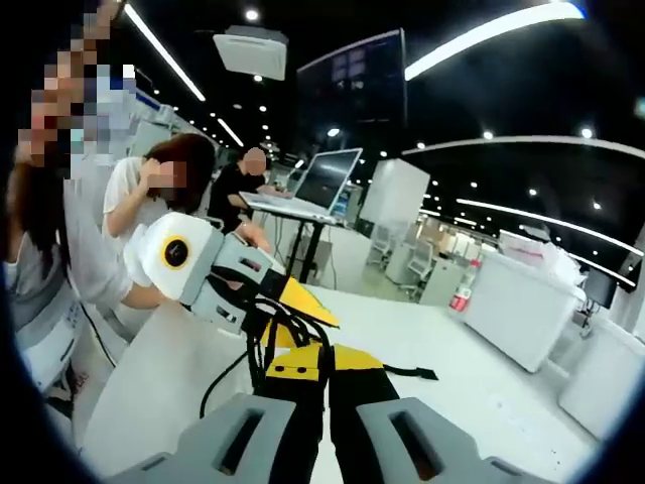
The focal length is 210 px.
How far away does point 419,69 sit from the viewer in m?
1.423

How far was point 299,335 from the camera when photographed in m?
0.140

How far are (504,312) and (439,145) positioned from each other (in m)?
3.653

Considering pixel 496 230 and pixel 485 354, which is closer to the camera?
pixel 485 354

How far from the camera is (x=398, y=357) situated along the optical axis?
0.356 m

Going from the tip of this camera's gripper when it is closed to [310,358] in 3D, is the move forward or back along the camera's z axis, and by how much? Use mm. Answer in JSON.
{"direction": "back", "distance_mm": 39}

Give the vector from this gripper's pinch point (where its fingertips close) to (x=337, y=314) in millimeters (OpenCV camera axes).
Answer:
(-1, 106, 337)

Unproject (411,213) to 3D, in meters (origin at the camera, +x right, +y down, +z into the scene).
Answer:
(1.757, -0.664, 4.490)

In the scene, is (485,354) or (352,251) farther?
(352,251)

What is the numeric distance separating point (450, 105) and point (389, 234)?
103.27 inches

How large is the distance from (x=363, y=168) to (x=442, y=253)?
2964mm

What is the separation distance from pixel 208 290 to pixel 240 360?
0.450ft

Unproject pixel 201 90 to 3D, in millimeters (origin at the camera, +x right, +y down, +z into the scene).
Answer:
(-2646, -3073, 2825)

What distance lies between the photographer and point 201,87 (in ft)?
8.884

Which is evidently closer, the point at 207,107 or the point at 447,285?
the point at 447,285

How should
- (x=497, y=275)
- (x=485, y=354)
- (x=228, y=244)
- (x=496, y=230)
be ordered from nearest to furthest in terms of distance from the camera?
(x=228, y=244), (x=485, y=354), (x=497, y=275), (x=496, y=230)

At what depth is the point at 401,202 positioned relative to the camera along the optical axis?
4387mm

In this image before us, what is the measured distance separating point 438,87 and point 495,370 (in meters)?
2.933

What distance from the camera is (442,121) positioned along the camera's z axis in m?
2.581

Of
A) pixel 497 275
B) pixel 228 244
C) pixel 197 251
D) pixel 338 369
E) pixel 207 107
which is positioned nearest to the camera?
pixel 338 369

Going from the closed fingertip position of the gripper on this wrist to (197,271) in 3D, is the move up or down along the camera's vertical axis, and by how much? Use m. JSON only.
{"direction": "up", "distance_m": 0.031}

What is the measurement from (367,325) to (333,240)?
153.3 centimetres

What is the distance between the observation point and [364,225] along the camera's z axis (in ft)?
15.352

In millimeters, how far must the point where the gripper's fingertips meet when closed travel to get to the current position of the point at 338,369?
49

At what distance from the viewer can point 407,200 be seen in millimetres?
4432

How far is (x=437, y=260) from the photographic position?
2.766 meters

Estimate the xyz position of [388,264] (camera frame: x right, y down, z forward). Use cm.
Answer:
(97.9, 37.9, 364.4)
